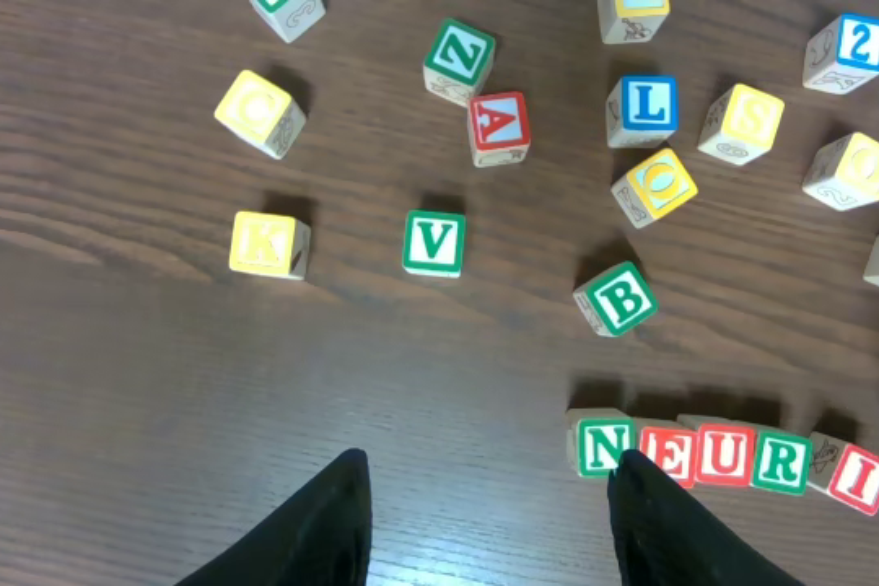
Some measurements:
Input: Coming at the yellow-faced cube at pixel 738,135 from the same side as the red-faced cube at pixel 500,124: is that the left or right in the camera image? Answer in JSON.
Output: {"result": "left"}
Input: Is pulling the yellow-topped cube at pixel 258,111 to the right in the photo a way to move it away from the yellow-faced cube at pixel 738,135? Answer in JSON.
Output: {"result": "no"}
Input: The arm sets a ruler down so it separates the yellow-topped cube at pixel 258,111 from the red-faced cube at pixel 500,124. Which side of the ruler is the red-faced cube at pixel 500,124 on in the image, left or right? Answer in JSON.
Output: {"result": "right"}
